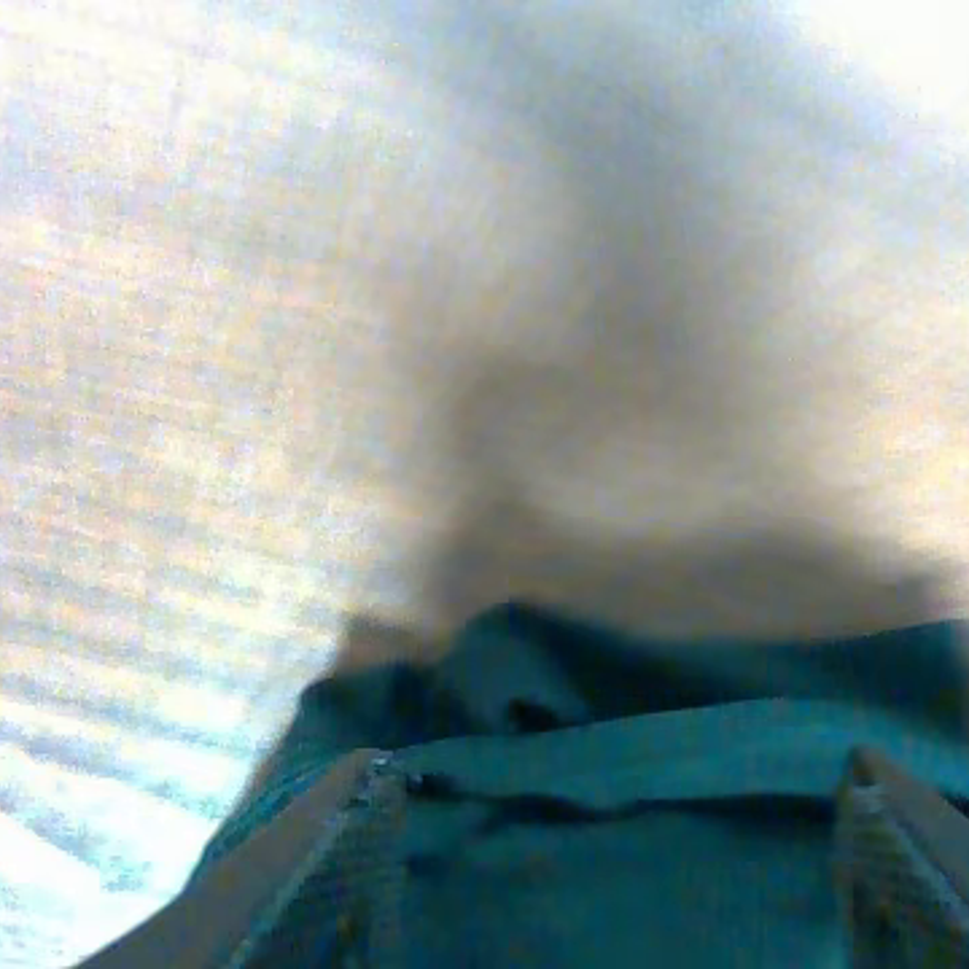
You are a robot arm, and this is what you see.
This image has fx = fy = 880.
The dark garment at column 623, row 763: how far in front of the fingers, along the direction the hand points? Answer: 76 mm
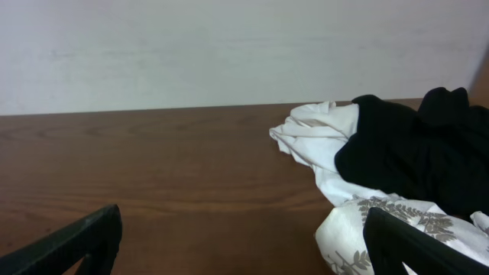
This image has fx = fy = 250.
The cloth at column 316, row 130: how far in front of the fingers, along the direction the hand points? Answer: 280 mm
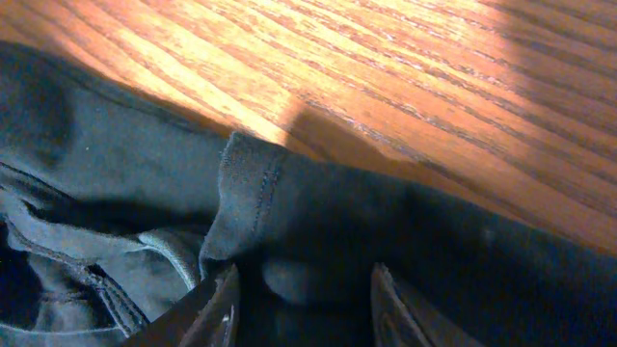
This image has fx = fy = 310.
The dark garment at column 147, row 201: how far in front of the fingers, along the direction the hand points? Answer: 27 mm
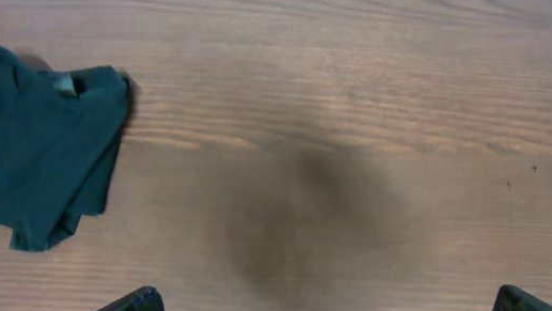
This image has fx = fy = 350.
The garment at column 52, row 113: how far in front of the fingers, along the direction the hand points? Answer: 251 mm
